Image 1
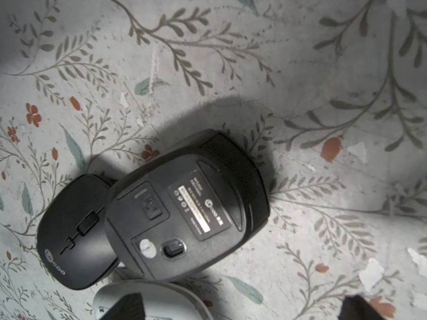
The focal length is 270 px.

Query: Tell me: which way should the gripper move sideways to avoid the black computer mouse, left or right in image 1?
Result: Right
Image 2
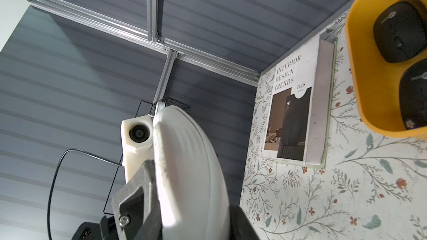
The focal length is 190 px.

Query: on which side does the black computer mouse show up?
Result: Right
